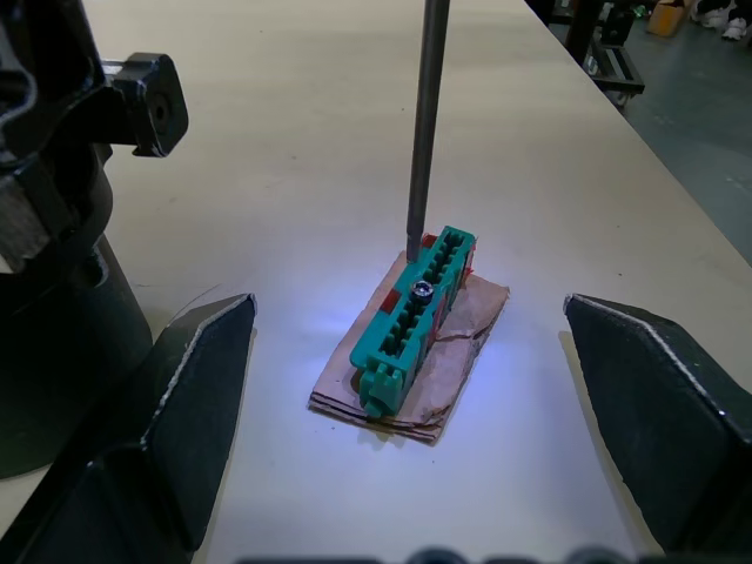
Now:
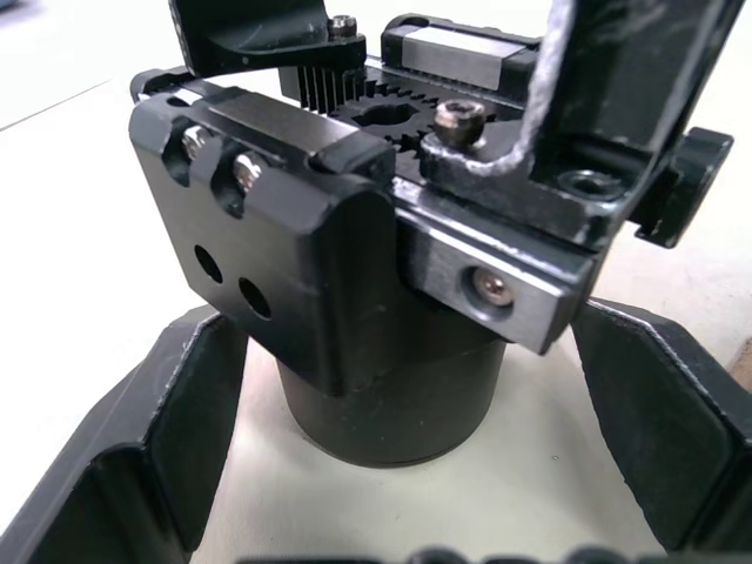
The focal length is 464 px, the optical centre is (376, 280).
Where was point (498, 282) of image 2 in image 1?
out of view
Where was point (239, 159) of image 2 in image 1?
out of view
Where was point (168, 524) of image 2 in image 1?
on the gripper
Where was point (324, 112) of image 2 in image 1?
out of view
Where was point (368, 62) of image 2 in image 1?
out of view
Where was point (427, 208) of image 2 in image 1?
out of view
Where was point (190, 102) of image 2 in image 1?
out of view
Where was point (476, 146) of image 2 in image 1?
out of view
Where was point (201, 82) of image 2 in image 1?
out of view
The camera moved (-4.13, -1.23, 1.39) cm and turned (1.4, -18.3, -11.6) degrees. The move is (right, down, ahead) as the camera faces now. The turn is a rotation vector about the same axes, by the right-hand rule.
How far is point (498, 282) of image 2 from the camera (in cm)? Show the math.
Match in image 1: out of view, so can't triangulate
Depth ≈ 5.5 cm
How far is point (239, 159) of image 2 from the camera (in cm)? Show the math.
Match in image 1: out of view, so can't triangulate
Depth ≈ 5.7 cm
